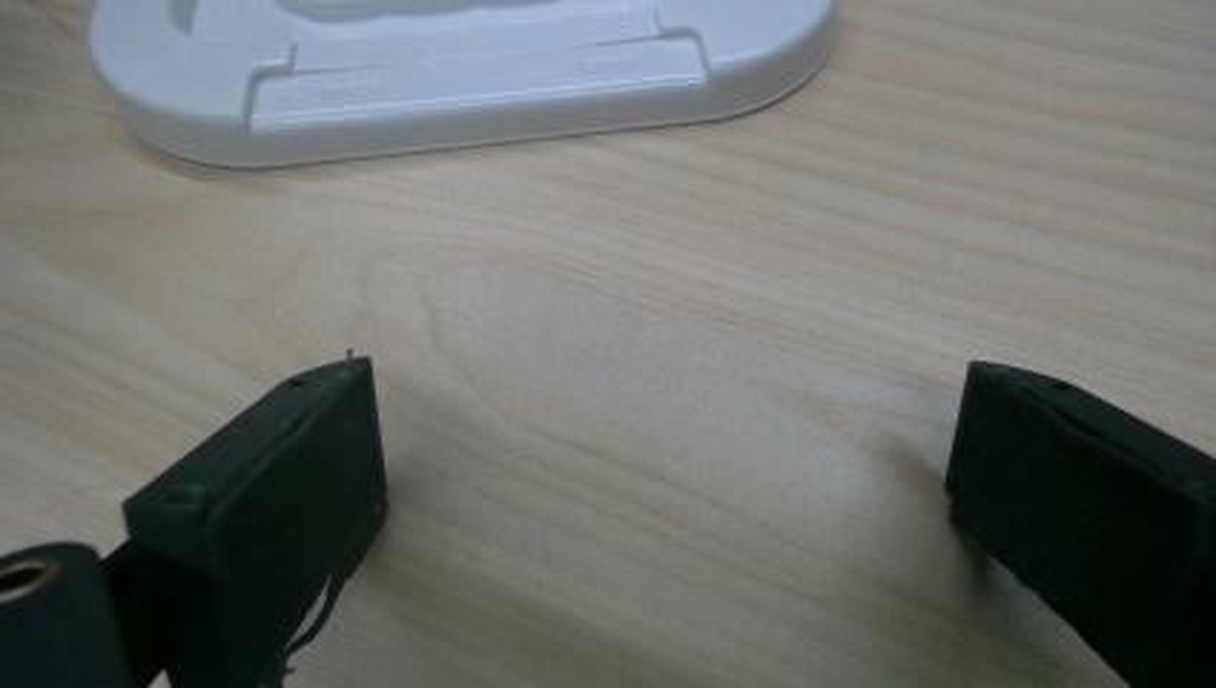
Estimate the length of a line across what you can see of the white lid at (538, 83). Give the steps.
Real span ≈ 14.4 cm
Endpoints: (107, 83), (801, 83)
Span in the image = 801 - 107 = 694 px
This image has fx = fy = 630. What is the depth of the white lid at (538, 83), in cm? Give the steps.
Distance = focal length · real span / span in the image = 630 · 14.4 / 694 = 13.1 cm
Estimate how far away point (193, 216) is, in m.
0.124
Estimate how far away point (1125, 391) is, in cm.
10.6
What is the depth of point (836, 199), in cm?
12.6
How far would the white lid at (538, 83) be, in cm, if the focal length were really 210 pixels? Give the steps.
Distance = focal length · real span / span in the image = 210 · 14.4 / 694 = 4.4 cm
